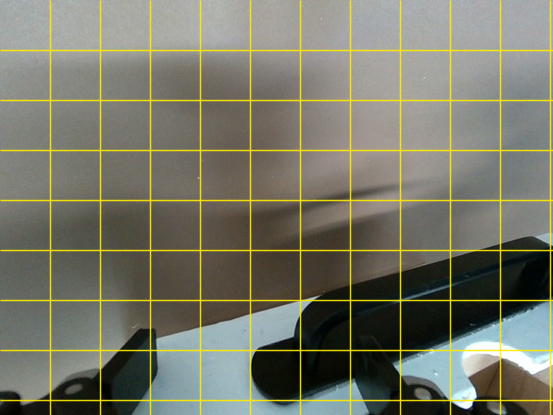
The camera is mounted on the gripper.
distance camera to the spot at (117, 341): 28.8 centimeters.
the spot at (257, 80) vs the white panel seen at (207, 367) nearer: The white panel seen at (207, 367).
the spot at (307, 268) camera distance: 33.8 centimeters.
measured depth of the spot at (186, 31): 20.0 centimeters.
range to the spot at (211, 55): 21.1 centimeters.
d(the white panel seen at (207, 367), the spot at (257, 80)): 18.0 centimeters.
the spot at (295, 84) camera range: 24.3 centimeters.
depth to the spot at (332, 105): 26.3 centimeters.
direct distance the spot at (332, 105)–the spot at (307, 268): 16.0 centimeters.
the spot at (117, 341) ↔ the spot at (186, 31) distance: 25.2 centimeters.
